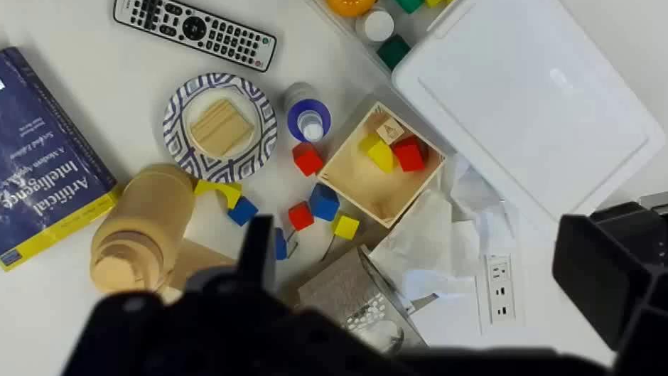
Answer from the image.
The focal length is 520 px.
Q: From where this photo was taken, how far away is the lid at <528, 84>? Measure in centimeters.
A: 62.7 cm
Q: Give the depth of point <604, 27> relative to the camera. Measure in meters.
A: 0.746 m
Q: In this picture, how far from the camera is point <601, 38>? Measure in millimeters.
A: 752 mm
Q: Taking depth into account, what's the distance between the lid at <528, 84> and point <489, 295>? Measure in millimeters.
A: 388 mm
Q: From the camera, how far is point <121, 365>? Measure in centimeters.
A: 9.0 cm
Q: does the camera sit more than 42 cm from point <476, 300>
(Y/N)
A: Y
